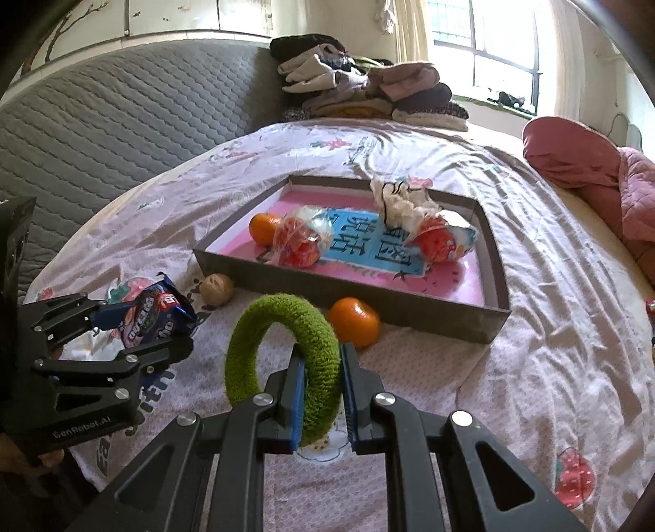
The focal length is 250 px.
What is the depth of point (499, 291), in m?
0.181
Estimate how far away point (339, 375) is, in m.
0.102
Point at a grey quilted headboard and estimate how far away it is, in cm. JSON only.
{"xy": [176, 96], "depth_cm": 60.1}
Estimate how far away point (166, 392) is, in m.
0.161
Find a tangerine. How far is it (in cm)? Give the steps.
Pixel: (355, 322)
Edges: (329, 310), (378, 335)
Size in pixels = sqrt((378 - 329)**2 + (335 - 310)**2) = 55 px
Actual size ~ 3.9 cm
Depth = focal length * actual size / size in pixels = 250 * 3.9 / 55 = 17.7 cm
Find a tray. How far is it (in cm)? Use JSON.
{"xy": [476, 278], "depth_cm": 21.7}
